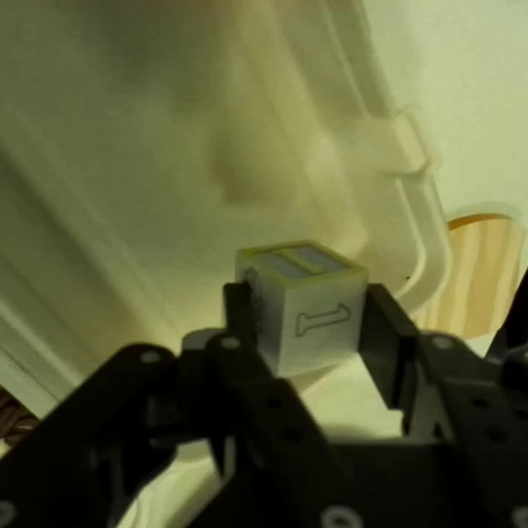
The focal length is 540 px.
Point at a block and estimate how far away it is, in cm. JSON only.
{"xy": [306, 281], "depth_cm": 15.4}
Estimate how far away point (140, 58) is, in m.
0.17
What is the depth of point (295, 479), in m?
0.08
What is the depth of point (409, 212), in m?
0.20
